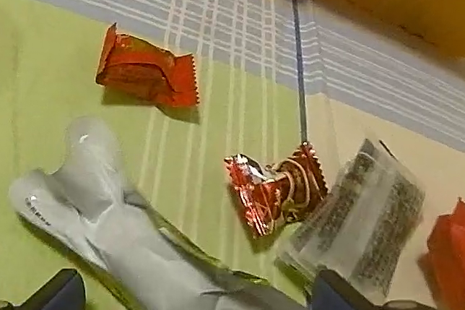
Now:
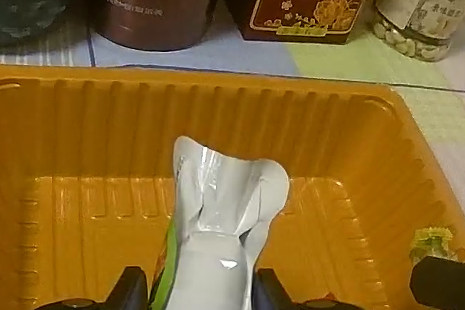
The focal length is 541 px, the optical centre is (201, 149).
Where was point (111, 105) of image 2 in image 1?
out of view
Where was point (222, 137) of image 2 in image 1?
out of view
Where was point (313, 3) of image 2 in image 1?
out of view
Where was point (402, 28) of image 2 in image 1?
out of view
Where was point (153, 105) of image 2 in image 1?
out of view
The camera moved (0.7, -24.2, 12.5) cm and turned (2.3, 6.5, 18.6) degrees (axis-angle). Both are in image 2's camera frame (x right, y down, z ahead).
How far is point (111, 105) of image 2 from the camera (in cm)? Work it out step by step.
In image 1: out of view, so can't triangulate
Estimated depth ~ 30.3 cm
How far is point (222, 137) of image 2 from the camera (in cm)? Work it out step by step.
In image 1: out of view, so can't triangulate
Estimated depth ~ 33.2 cm
